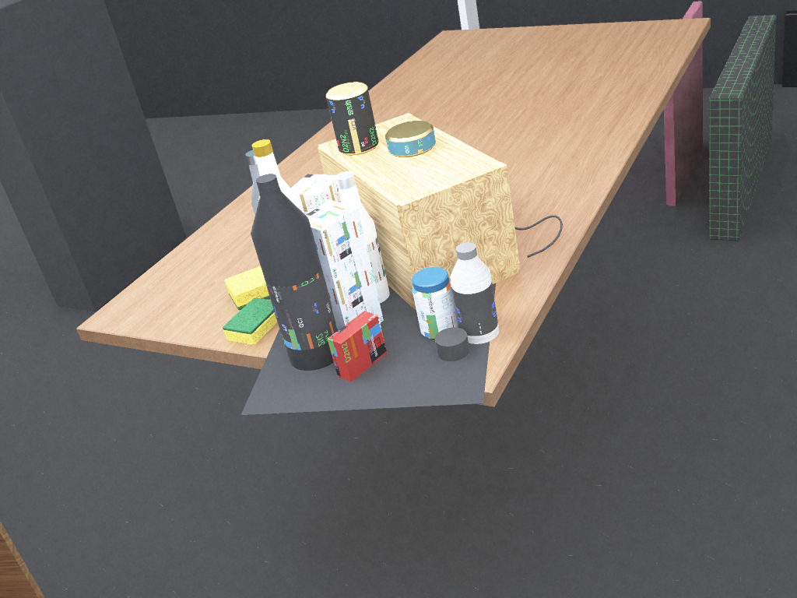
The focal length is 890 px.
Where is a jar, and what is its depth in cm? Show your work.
Position in the image: (433, 300)
Edges: (428, 268), (440, 330)
Size in pixels = √((440 - 428)² + (330 - 268)²) = 63 px
Actual size ≈ 9.8 cm
Depth = focal length × actual size / size in pixels = 890 × 9.8 / 63 = 138.4 cm
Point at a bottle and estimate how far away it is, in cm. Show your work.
Position in the image: (474, 296)
Edges: (454, 296), (492, 290)
Size in pixels = √((492 - 454)² + (296 - 290)²) = 38 px
Actual size ≈ 5.8 cm
Depth = focal length × actual size / size in pixels = 890 × 5.8 / 38 = 135.8 cm
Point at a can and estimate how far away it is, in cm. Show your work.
Position in the image: (410, 138)
Edges: (386, 143), (434, 135)
Size in pixels = √((434 - 386)² + (143 - 135)²) = 49 px
Actual size ≈ 8.4 cm
Depth = focal length × actual size / size in pixels = 890 × 8.4 / 49 = 152.6 cm
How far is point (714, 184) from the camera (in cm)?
297.4
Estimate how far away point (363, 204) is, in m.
1.52
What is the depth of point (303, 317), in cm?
134.4
